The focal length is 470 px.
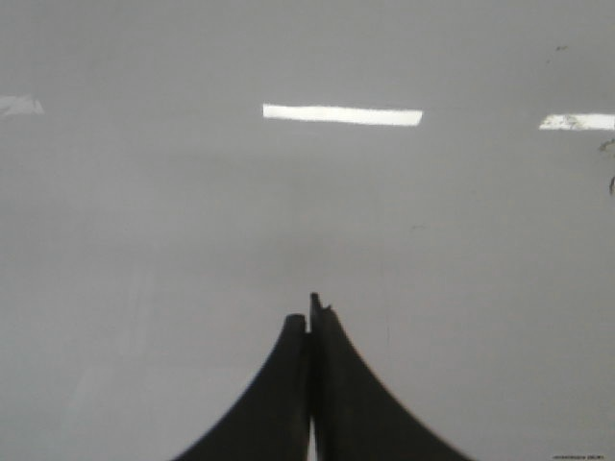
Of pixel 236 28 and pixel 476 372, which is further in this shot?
pixel 476 372

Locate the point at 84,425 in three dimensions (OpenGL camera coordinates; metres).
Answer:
(-0.193, -0.181, -0.418)

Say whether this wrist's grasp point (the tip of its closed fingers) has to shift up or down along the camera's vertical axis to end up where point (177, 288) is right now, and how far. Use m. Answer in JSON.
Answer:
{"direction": "down", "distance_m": 0.026}

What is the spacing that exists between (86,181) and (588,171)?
1.322ft

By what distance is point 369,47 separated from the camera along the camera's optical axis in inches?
14.49

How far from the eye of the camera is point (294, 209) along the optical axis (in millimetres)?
387

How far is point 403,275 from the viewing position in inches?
15.50

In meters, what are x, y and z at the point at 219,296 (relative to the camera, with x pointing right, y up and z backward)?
(-0.071, -0.065, -0.398)

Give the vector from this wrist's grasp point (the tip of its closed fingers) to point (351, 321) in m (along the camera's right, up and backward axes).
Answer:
(0.036, -0.054, -0.284)

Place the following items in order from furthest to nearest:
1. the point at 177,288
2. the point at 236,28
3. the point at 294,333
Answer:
the point at 177,288
the point at 236,28
the point at 294,333

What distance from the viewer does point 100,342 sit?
0.405 m

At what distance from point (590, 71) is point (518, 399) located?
0.900 feet

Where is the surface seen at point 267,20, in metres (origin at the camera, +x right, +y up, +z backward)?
(-0.028, 0.153, -0.366)

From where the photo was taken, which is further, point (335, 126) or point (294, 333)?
point (335, 126)

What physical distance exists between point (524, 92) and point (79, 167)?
1.172 ft

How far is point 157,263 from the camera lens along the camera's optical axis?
1.295 feet

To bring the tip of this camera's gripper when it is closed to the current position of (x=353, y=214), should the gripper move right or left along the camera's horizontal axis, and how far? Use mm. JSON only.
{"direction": "right", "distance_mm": 37}

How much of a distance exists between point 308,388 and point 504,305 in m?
0.353

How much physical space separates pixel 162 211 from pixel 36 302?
0.132 metres

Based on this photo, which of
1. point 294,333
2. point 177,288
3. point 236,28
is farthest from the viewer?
point 177,288

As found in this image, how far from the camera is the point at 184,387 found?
16.21 inches

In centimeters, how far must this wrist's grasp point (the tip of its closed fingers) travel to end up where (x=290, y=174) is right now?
27.5

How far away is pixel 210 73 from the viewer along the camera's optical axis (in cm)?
37.2

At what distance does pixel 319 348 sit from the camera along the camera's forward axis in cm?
9.4

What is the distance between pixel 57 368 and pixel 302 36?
0.343 meters

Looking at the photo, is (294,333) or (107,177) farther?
(107,177)

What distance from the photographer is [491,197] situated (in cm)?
38.4
